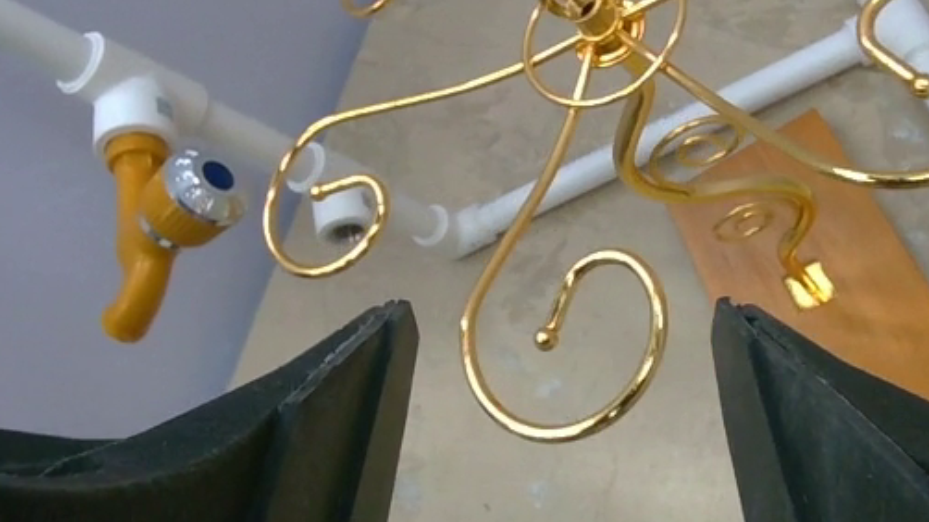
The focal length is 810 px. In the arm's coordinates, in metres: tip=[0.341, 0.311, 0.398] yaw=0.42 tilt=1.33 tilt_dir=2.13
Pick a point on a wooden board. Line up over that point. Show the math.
Wooden board: pixel (885, 328)
Going straight down, the gripper lands at: (902, 481)
Error right in the picture ≈ 0.008 m (as if seen from straight overhead; perspective puts the point's pixel left of the landing spot)
Error up in the picture ≈ 0.079 m
Picture right, in the arm's axes = (cos(yaw), sin(yaw)) = (cos(0.42), sin(0.42)) = (0.913, 0.408)
Picture up, in the arm's axes = (-sin(yaw), cos(yaw)) = (-0.408, 0.913)
Move = error right × picture right + error up × picture up = 0.008 × (0.913, 0.408) + 0.079 × (-0.408, 0.913) = (-0.025, 0.075) m
New position = tip + move = (0.341, 0.311) + (-0.025, 0.075) = (0.316, 0.386) m
Distance to move = √((-0.025)² + 0.075²) = 0.079 m
Lined up before moving (within 0.02 m)? 0.079 ≥ 0.02, so no
